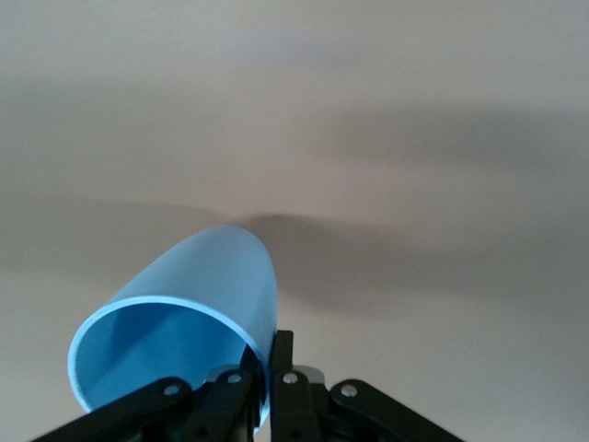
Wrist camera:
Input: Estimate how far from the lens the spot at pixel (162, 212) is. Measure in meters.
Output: Maybe 0.262 m.
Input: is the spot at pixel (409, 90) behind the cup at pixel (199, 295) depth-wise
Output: yes
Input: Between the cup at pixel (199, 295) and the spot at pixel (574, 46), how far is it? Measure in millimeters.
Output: Looks like 230 mm.
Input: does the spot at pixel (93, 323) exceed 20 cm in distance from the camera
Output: no
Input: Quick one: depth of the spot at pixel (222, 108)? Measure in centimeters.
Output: Around 22.5 cm.
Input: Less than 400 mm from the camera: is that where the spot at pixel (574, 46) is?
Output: yes
